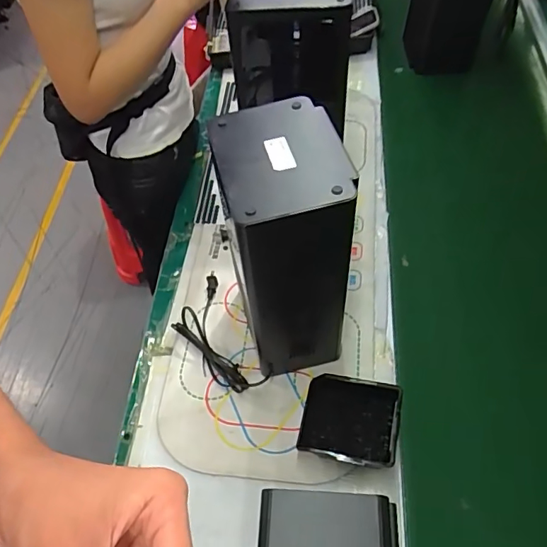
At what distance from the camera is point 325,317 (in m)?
0.73

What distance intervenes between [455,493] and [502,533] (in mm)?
118

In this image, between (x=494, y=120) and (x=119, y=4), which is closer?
(x=119, y=4)

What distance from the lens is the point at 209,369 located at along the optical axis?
794 millimetres

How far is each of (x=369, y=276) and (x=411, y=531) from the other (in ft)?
2.15

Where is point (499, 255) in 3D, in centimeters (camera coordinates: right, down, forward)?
(49.8, -3.3, 113.4)

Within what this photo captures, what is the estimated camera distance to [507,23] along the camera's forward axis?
3.987 feet

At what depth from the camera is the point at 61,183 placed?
7.474 feet

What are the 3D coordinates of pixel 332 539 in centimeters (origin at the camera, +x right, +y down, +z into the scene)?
(5.7, 26.3, 46.2)

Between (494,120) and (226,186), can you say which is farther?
(494,120)

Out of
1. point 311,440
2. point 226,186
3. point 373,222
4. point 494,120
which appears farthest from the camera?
point 494,120

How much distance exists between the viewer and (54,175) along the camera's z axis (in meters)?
2.29

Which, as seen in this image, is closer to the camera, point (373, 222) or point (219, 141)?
point (219, 141)

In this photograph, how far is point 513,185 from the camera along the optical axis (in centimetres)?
117.6

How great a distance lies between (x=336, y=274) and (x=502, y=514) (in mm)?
776

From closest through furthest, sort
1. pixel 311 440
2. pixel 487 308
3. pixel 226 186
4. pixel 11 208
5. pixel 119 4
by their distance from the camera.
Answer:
pixel 226 186 → pixel 311 440 → pixel 119 4 → pixel 487 308 → pixel 11 208

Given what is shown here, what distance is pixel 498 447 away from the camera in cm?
108.3

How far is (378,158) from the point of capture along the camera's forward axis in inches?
43.05

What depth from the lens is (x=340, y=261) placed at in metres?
0.65

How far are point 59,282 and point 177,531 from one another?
1.93 metres

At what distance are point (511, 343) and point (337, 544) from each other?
0.77 m

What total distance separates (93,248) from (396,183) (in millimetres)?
1263

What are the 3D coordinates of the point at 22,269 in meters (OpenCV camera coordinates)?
(-1.049, -0.011, 2.011)
